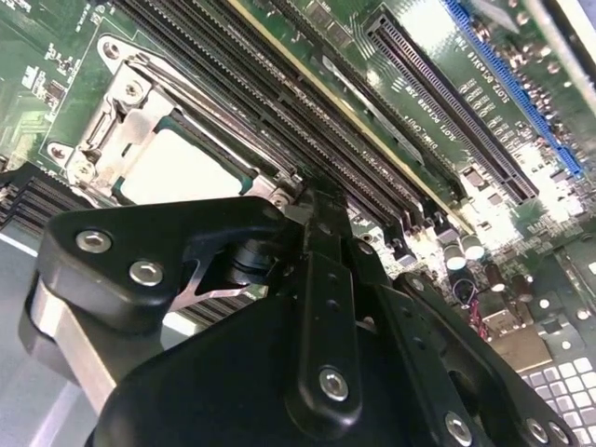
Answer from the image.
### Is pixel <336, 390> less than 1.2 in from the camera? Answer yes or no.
No

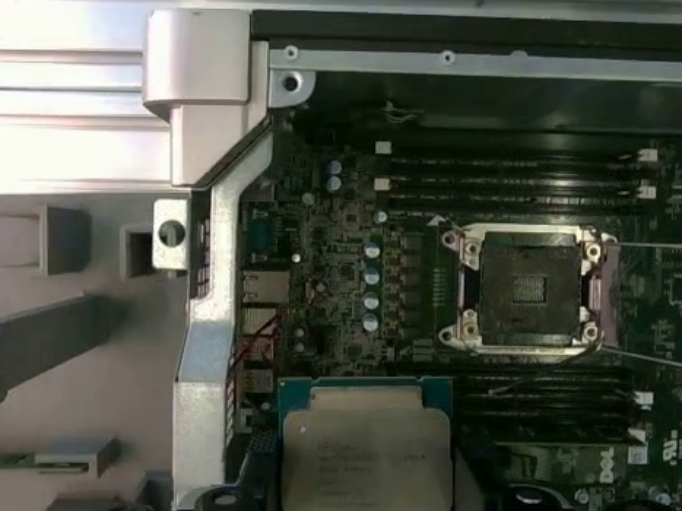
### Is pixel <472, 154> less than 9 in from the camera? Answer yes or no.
No

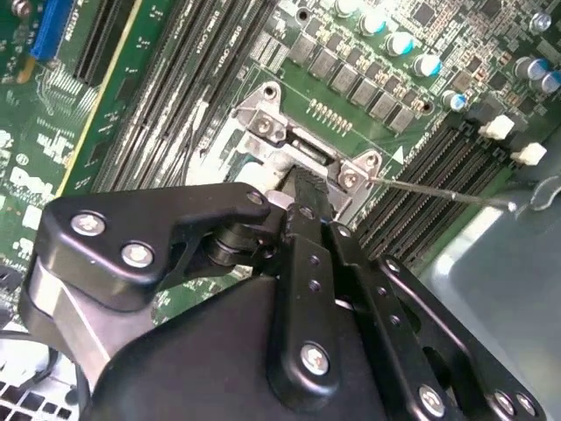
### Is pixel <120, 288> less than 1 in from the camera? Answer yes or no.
No

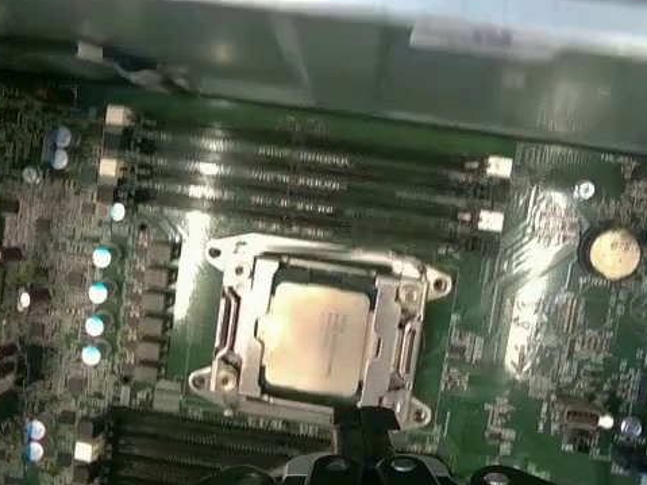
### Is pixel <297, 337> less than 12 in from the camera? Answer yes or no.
Yes

